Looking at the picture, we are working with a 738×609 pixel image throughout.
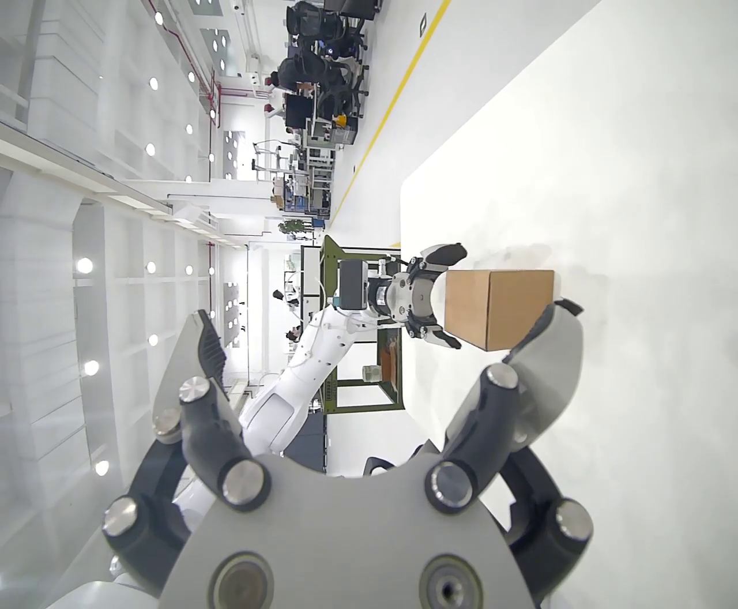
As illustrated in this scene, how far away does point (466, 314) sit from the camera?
30.6cm

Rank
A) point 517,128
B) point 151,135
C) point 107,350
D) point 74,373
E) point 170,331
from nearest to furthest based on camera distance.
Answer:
point 517,128 < point 74,373 < point 107,350 < point 151,135 < point 170,331

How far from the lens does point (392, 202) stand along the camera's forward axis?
2282 millimetres

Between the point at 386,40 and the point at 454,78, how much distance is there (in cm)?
149.5

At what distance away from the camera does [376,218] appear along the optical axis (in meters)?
2.72

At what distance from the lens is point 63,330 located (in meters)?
3.10

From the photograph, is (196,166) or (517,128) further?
(196,166)

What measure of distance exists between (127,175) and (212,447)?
17.848 ft

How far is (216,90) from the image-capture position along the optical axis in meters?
5.49

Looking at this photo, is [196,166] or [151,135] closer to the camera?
[151,135]

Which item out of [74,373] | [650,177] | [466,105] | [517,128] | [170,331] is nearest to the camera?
[650,177]

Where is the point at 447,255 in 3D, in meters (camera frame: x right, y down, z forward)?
(0.107, -0.042, 0.344)

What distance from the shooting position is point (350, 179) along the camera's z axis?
12.357 ft

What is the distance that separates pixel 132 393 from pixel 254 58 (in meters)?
6.09

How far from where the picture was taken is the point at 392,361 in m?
1.14

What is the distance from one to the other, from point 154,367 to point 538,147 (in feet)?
18.75

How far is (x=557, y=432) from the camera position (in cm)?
28.0

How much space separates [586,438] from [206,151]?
6.86m

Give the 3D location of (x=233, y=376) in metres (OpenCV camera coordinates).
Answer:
(-2.732, 1.875, 5.810)

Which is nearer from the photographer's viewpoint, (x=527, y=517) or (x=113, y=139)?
(x=527, y=517)

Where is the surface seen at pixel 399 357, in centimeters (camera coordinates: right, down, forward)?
(15.0, 26.7, 107.0)

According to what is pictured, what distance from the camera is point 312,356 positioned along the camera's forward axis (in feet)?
1.68

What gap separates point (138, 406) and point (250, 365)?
6.713 ft
